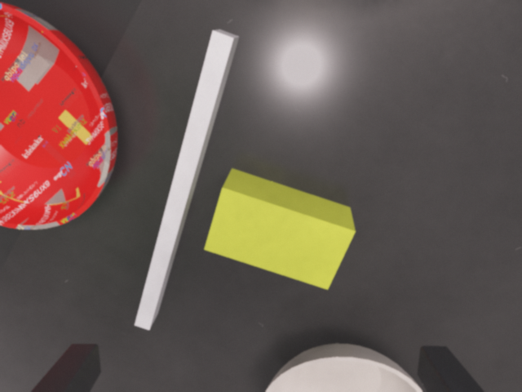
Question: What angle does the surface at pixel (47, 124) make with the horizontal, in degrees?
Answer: 0 degrees

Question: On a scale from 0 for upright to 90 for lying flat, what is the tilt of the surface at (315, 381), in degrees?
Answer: 90 degrees

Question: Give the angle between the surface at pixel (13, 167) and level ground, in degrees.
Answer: 28 degrees

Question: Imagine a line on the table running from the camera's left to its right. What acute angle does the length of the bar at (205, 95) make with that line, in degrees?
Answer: 71 degrees

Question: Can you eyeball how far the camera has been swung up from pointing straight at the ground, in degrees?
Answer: 25 degrees

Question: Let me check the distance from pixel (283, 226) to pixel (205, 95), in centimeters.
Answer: 8.2 cm

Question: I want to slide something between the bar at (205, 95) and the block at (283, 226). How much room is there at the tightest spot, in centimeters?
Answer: 1.8 cm

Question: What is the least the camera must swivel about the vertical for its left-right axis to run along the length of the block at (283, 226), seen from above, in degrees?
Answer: 17 degrees

